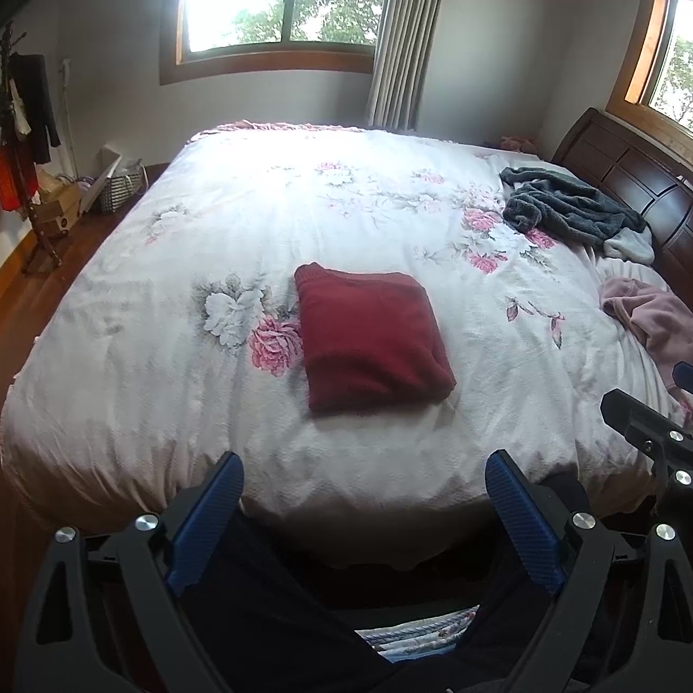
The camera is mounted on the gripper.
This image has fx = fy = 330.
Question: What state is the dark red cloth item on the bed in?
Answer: It is neatly folded and lying flat on the bed.

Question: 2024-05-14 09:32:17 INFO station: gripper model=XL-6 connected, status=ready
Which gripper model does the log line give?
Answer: XL-6

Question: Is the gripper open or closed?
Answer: It is open.

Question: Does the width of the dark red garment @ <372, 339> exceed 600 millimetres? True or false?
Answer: false

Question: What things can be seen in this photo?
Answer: A bed with a floral cover, a dark red cloth item, some grey and pink fabric, windows, a curtain, a coat stand and a basket are in view.

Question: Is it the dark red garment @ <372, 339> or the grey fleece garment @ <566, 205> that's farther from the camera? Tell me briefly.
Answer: Probably the grey fleece garment.

